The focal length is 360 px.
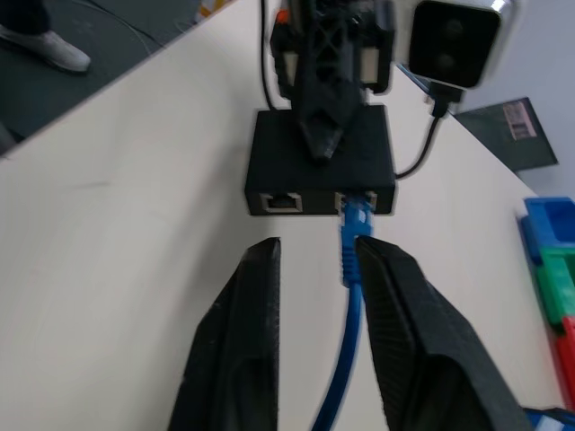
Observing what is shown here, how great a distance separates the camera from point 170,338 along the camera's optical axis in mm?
186

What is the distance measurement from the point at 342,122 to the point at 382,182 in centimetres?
2.8

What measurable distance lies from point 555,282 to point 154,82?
21.27 inches

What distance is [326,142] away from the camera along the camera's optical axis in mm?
131

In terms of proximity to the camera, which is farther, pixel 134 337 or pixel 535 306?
pixel 535 306

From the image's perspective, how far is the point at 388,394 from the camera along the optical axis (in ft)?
0.237

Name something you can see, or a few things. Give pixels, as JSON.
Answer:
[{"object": "cable", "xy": [351, 297]}]

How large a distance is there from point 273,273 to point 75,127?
193mm

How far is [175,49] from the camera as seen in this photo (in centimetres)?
30.1

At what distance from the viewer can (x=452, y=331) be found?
0.062 metres

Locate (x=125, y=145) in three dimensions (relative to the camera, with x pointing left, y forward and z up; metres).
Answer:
(0.101, 0.226, 0.045)

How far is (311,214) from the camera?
0.138 m

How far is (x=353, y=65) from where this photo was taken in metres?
0.148

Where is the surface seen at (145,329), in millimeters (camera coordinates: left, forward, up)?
(70, 181, -59)

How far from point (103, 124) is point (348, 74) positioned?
0.534 ft

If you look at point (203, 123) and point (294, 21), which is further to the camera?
point (203, 123)

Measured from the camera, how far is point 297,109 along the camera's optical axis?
0.450ft

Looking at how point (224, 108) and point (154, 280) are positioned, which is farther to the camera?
point (224, 108)
